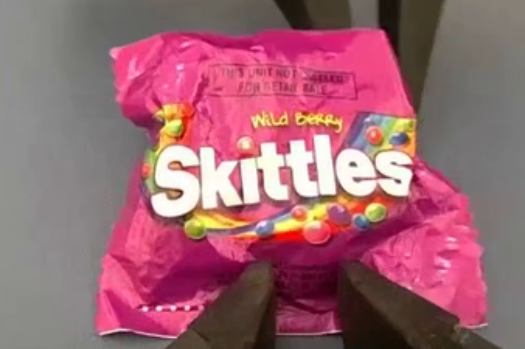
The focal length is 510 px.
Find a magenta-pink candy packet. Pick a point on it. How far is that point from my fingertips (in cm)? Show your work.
Where the fingertips would meet: pixel (302, 292), depth ≈ 11.0 cm
Magenta-pink candy packet: pixel (285, 179), depth ≈ 10.6 cm
Ahead = object depth - fingertip depth = 10.6 - 11.0 = -0.4 cm
Right of the fingertips ≈ -0.4 cm
Down from the fingertips ≈ -2.4 cm
Straight-line distance = √(ahead² + right² + down²) = √((-0.4)² + (-0.4)² + (-2.4)²) = 2.5 cm
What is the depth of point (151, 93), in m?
0.112
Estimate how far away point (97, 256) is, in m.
0.115
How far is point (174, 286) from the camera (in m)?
0.106
